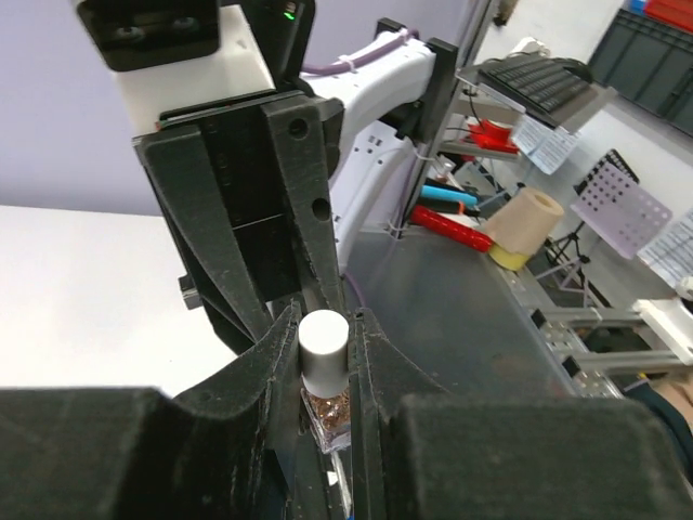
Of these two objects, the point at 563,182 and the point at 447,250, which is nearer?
the point at 447,250

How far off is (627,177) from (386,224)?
172.5 centimetres

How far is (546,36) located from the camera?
8.875 ft

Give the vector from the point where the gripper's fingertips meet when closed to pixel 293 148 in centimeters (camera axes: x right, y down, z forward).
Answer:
(-1.5, -6.4, 1.5)

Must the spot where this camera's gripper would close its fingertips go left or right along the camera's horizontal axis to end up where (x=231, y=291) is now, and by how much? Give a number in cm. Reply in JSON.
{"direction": "left", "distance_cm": 3.9}

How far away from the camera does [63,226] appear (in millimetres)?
685

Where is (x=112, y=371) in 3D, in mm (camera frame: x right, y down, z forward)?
(-297, 132, 526)

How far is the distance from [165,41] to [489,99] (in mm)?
789

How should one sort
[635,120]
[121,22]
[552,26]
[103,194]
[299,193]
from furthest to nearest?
[552,26] > [635,120] > [103,194] > [299,193] > [121,22]

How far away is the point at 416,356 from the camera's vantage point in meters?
0.67

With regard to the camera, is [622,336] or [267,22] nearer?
[267,22]

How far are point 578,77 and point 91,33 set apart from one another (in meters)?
0.95

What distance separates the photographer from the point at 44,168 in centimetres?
69.4

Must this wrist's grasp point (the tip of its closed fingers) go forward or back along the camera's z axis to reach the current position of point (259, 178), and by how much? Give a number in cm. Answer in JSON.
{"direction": "forward", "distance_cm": 3.2}

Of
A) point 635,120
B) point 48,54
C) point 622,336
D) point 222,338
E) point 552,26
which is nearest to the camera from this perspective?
point 222,338

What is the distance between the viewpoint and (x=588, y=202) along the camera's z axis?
7.215 ft

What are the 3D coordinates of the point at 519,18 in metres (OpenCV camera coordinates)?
(1.184, -1.715, 2.923)

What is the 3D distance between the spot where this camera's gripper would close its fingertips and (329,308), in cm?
2.1

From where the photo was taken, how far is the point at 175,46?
0.15 meters

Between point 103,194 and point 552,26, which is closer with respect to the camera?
point 103,194

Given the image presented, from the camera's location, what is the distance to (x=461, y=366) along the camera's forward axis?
68.4 cm

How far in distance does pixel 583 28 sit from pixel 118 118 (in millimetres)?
2756

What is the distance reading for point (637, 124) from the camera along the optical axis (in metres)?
2.19

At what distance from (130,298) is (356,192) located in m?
0.37

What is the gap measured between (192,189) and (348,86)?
0.24 m

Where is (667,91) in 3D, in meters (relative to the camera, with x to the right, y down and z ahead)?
(1.559, -0.850, 2.054)

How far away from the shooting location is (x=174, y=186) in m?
0.15
